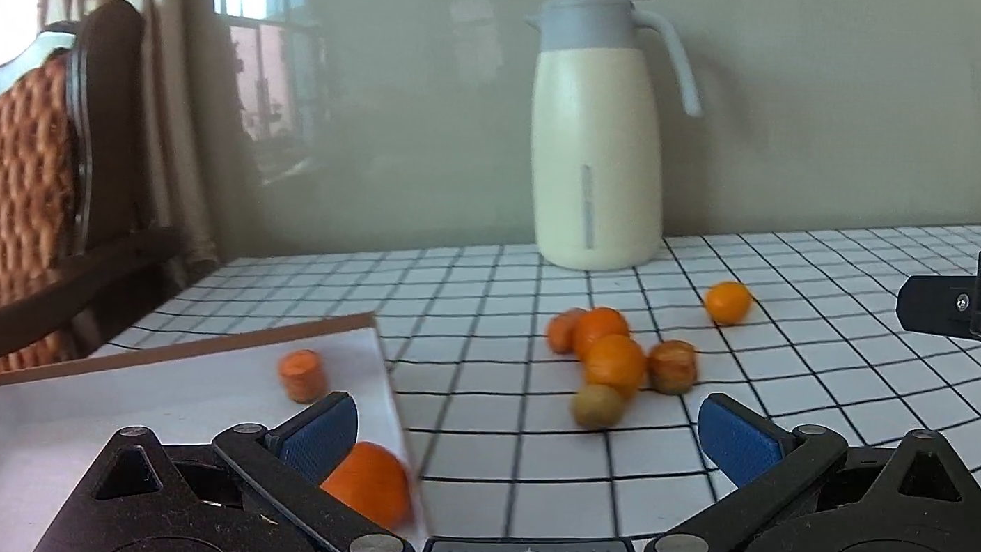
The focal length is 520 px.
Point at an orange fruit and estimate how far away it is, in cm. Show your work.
Pixel: (729, 301)
Endpoints: (728, 281), (728, 324)
Span in the image = 324 − 281 = 43 px
Physical span ≈ 3.2 cm
Depth = focal length × physical span / span in the image = 520 × 3.2 / 43 = 38.7 cm
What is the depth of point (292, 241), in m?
0.669
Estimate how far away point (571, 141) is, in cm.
47.2
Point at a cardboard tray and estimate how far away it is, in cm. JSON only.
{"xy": [187, 380], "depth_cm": 28.8}
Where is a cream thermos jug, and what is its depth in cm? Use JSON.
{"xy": [593, 134], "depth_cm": 46.6}
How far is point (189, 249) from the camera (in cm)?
63.2
